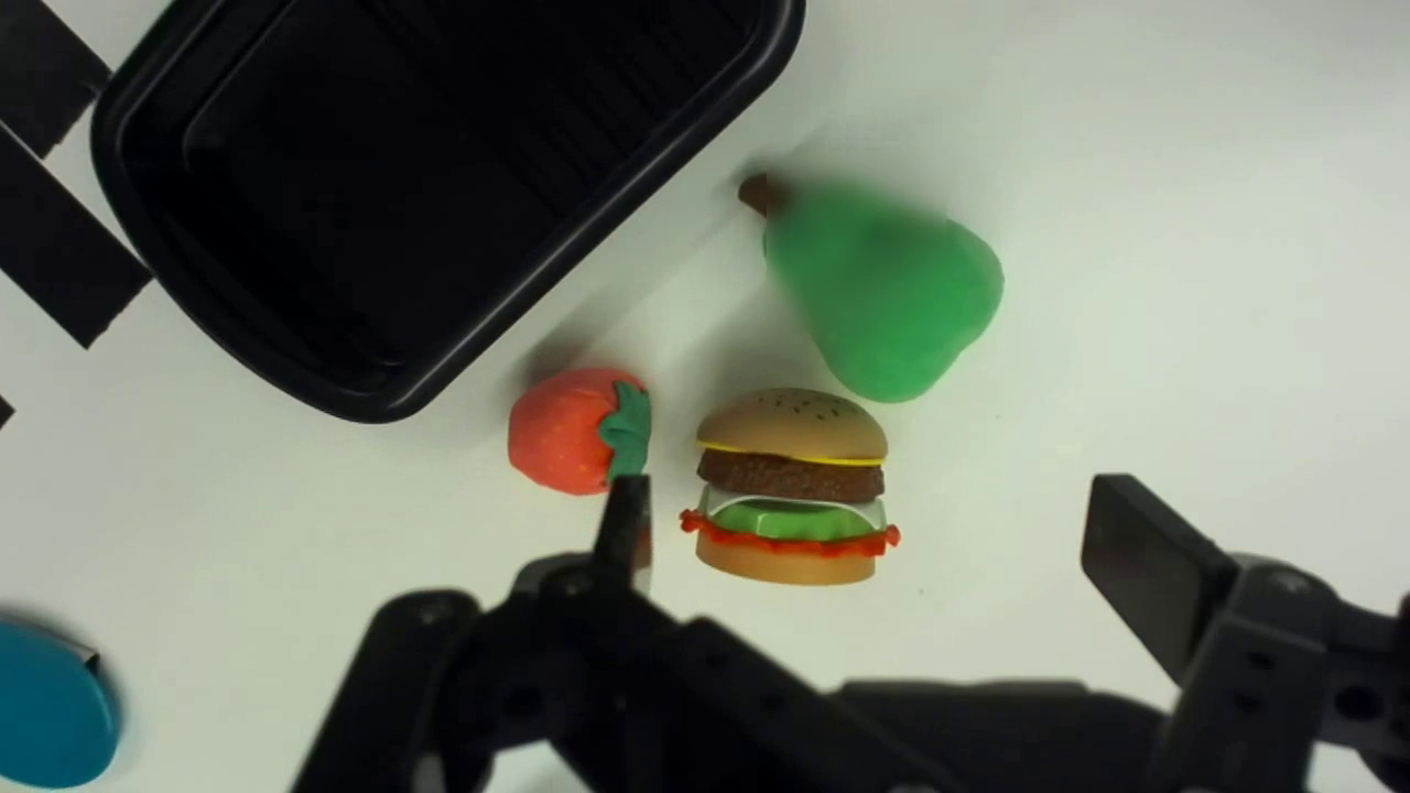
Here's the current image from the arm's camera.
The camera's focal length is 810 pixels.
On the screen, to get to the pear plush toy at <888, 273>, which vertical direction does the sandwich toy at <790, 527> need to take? up
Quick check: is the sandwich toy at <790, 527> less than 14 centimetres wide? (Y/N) Y
